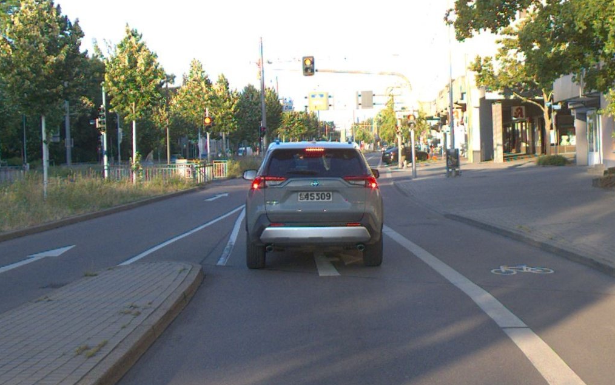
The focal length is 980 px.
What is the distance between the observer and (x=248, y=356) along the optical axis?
761 cm

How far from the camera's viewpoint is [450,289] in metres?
11.0

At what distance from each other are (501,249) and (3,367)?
32.2 ft

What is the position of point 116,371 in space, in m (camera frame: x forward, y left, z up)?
(6.79, 1.29, -1.15)

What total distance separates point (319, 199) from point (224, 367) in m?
5.26

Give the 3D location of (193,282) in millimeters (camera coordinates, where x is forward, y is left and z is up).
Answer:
(11265, 1286, -961)

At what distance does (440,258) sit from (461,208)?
11.0 m

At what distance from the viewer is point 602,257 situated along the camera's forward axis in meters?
12.7

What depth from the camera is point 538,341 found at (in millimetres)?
7956

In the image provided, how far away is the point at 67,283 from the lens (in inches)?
492

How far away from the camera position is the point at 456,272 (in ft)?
41.0

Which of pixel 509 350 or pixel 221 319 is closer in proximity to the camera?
pixel 509 350

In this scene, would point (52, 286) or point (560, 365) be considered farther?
point (52, 286)

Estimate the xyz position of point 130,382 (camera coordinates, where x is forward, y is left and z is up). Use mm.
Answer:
(6751, 1183, -1214)

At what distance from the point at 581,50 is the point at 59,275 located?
17.8 metres

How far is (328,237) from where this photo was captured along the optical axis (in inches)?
486

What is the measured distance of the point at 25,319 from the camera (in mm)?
8869

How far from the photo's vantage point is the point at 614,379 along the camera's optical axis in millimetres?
6592

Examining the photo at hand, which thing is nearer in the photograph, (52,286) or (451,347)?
(451,347)

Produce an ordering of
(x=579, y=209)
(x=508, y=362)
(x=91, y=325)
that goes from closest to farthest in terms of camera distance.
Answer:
(x=508, y=362) → (x=91, y=325) → (x=579, y=209)

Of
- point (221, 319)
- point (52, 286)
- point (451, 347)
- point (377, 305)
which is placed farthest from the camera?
point (52, 286)

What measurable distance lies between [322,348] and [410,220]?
14822 mm

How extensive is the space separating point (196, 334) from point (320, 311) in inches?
60.1
